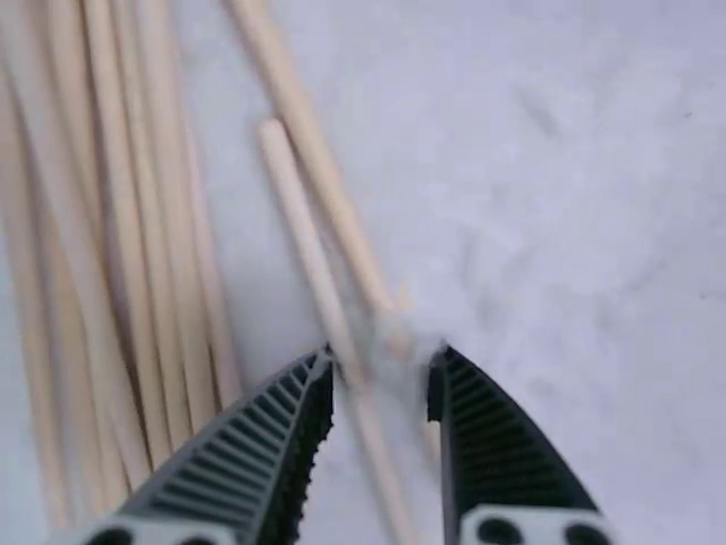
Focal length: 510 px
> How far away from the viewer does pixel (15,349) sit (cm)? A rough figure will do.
roughly 12 centimeters
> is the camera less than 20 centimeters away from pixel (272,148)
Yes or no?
yes
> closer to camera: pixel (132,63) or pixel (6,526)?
pixel (132,63)
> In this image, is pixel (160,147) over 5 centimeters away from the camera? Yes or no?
yes
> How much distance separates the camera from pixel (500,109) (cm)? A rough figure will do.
roughly 10 centimeters
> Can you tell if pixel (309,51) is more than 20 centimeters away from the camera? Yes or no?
no
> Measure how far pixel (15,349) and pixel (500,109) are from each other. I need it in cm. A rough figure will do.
roughly 12 centimeters
